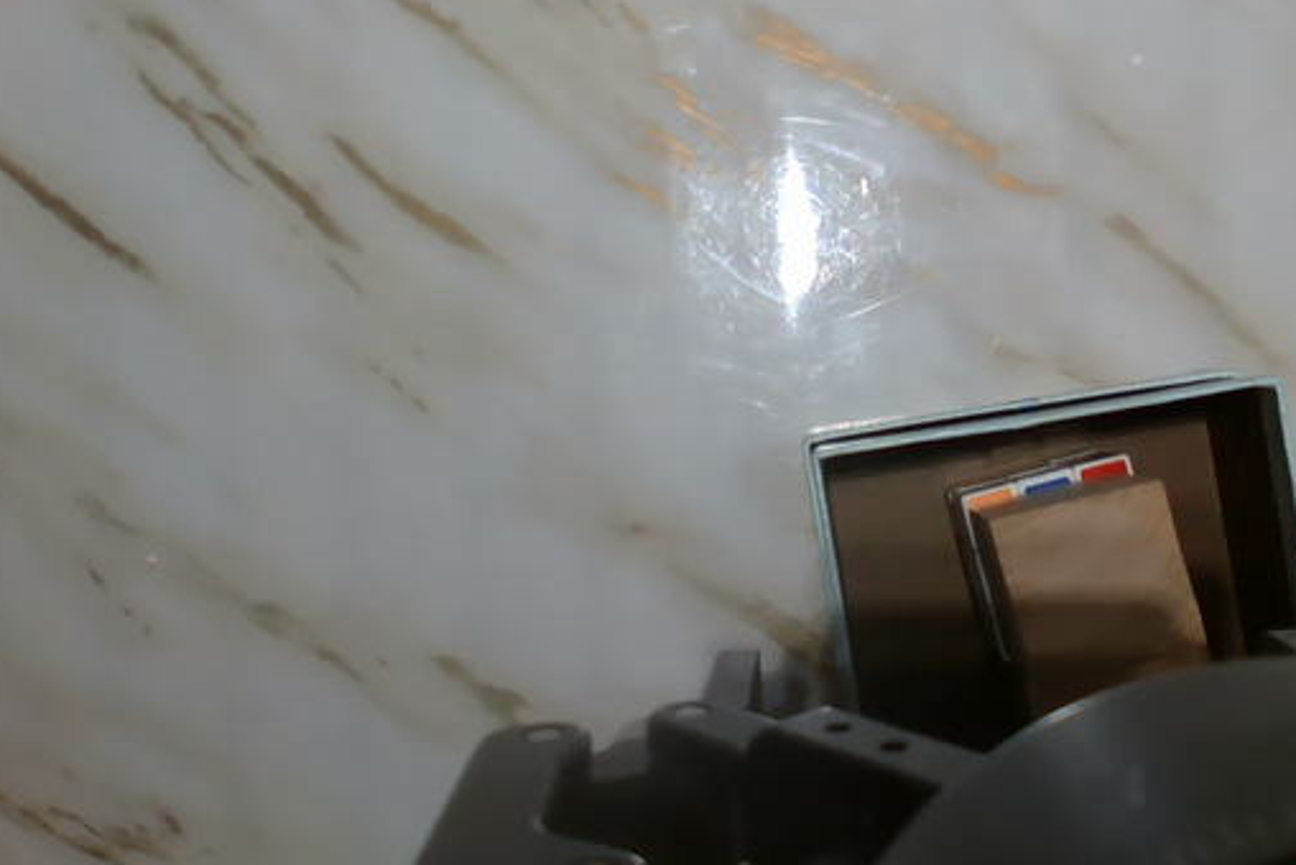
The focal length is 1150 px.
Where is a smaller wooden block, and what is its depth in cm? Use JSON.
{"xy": [1085, 549], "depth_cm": 33.1}
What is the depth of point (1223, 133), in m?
0.42
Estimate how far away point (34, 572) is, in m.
0.43
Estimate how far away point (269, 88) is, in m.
0.43
